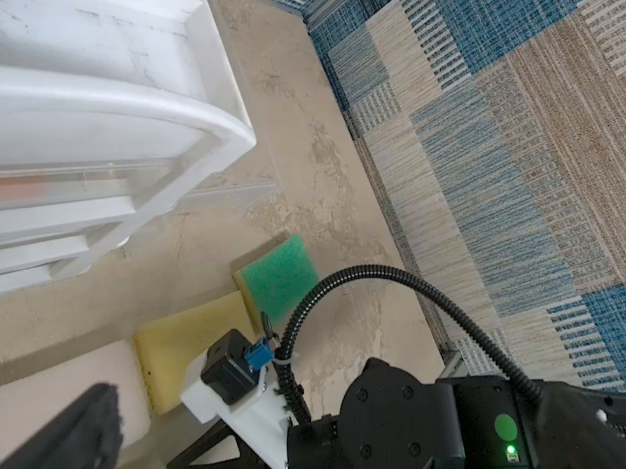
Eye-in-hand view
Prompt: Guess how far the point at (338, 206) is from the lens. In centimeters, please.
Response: Roughly 70.7 cm

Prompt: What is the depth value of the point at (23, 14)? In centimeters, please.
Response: Roughly 18.2 cm

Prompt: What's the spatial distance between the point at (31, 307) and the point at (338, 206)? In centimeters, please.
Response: Roughly 44.9 cm

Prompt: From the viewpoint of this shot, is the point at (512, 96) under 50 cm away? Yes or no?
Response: No

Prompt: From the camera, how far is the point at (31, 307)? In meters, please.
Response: Roughly 0.353 m

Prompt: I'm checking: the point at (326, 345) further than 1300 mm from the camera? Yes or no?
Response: No

